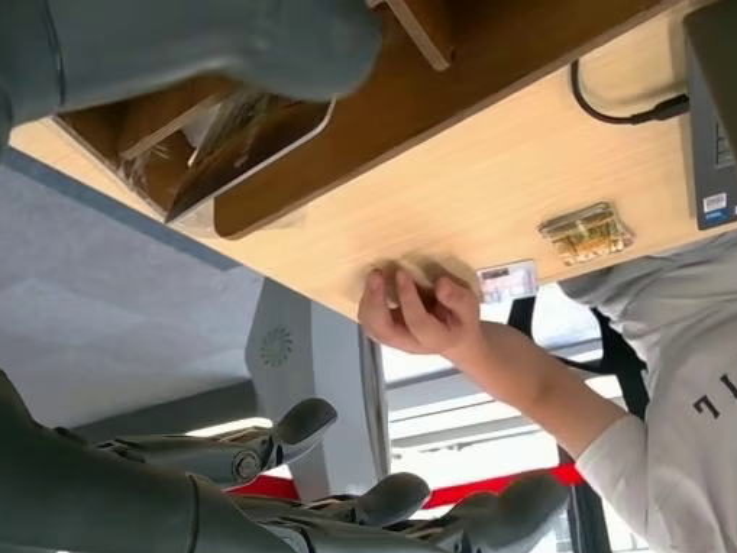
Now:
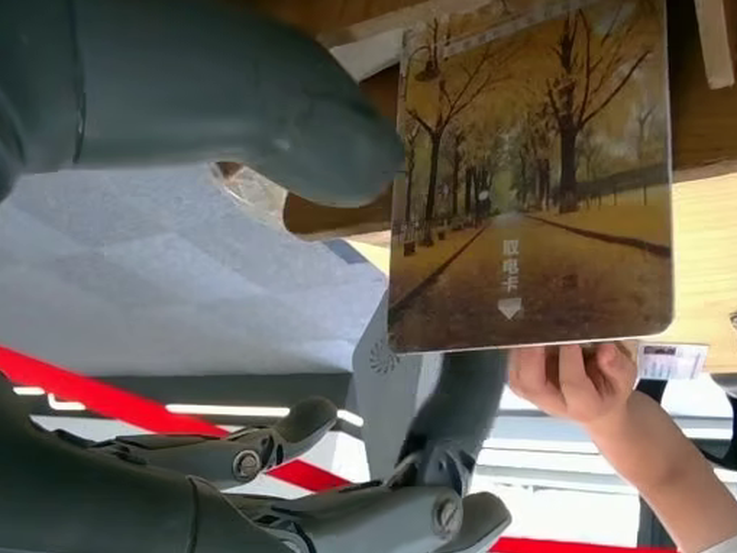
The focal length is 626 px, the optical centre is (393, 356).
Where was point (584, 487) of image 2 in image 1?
[501, 433]
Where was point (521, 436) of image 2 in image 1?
[428, 400]
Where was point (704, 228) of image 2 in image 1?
[482, 157]
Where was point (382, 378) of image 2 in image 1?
[279, 370]
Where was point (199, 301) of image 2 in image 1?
[79, 344]
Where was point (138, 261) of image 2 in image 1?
[1, 317]
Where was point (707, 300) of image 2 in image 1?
[514, 219]
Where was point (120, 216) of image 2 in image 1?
out of view
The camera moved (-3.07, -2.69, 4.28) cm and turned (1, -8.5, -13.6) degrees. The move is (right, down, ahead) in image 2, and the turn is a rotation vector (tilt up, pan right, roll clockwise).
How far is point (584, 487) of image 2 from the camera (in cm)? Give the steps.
Same point in image 1: (501, 433)
Lens distortion: small
Corrected for the turn = (501, 433) rotated by (-1, 8.5, 13.6) degrees = (576, 482)
Shift in x = 576 - 584 = -8 px, too small to triangulate
Depth by eye ≈ 372.4 cm
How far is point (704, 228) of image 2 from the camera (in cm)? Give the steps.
Same point in image 1: (482, 157)
Lens distortion: small
Corrected for the turn = (482, 157) rotated by (-1, 8.5, 13.6) degrees = (623, 200)
Shift in x = 623 - 704 = -81 px
Pixels from centre = 623 - 393 = 230 px
Depth = (focal length · move right - pixels from centre · move ahead) / shift = (626 · (-3.07) - 230 · 4.28) / (-81) = (-1921.82 - 984.4) / (-81) = -2906.22 / (-81) = 35.9 cm
